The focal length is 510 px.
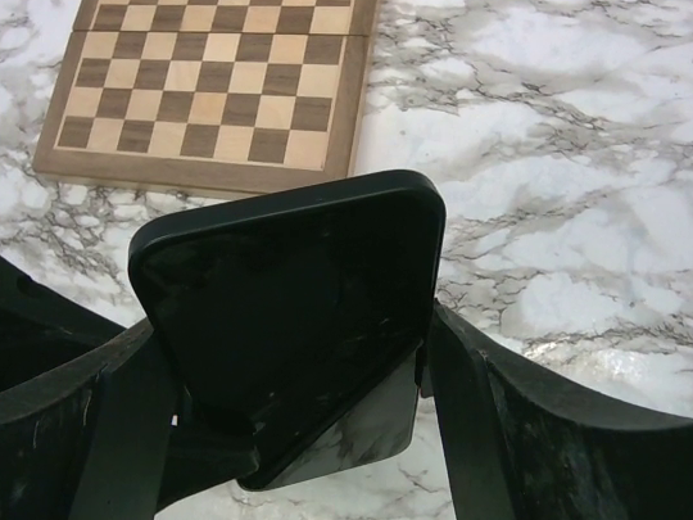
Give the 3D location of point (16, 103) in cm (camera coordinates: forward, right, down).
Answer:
(48.9, -33.4, -15.8)

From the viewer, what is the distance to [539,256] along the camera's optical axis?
0.376 metres

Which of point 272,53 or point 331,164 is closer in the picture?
point 331,164

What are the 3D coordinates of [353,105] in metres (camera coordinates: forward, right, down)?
(0.399, 0.005, -0.123)

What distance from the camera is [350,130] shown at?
1.297 feet

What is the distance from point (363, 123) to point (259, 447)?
1.029 ft

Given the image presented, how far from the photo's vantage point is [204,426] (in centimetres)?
15.3

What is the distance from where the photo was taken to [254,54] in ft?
1.396

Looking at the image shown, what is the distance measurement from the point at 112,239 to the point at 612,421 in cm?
44.3

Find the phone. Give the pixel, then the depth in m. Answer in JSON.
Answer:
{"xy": [288, 288], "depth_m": 0.124}

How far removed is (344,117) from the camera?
0.398m

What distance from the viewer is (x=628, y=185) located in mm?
377

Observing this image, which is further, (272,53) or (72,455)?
(272,53)

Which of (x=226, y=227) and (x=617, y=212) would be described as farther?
(x=617, y=212)

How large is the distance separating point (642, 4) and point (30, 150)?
560mm

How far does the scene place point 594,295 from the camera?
0.364 m

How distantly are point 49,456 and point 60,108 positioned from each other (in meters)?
0.464

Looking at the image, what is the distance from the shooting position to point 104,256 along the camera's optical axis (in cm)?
43.3
